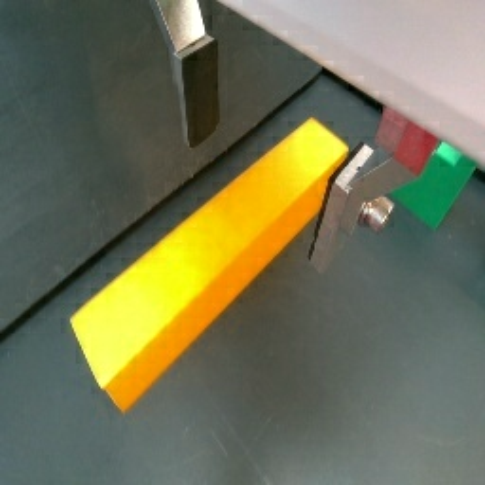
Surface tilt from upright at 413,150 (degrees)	1
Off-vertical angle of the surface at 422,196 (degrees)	1
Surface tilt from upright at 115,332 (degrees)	89
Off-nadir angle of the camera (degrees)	37
